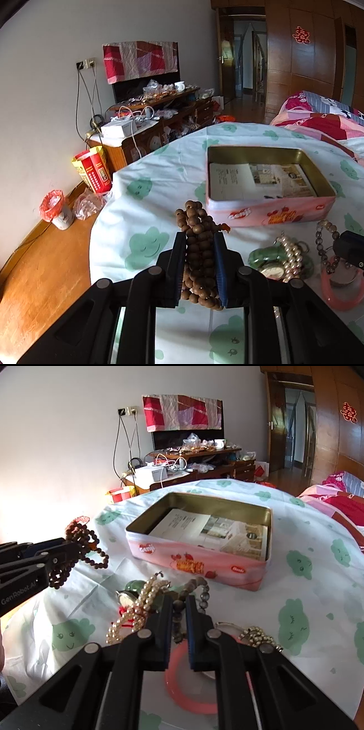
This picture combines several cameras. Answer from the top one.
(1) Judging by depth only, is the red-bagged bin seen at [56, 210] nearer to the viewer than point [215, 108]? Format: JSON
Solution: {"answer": true}
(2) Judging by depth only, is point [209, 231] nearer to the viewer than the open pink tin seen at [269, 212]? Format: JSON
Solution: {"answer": true}
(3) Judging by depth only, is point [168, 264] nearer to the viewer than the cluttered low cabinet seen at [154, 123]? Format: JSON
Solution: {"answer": true}
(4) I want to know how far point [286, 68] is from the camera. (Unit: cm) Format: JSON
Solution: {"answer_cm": 201.2}
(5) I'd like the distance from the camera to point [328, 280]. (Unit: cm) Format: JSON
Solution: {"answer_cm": 11.7}
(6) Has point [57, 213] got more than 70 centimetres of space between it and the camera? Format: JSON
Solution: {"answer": true}
